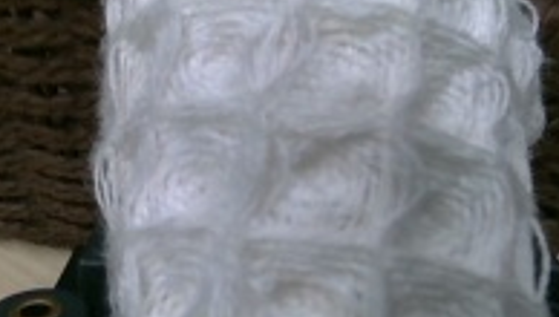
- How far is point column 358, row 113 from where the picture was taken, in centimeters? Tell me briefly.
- Its depth is about 6.5 centimetres.
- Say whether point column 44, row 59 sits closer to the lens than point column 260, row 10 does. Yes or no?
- no
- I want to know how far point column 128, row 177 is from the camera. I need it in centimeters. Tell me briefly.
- It's 6.9 centimetres away.
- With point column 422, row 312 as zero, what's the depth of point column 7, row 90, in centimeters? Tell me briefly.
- Looks like 8.0 centimetres.
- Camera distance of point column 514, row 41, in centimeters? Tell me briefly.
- It's about 7.5 centimetres away.
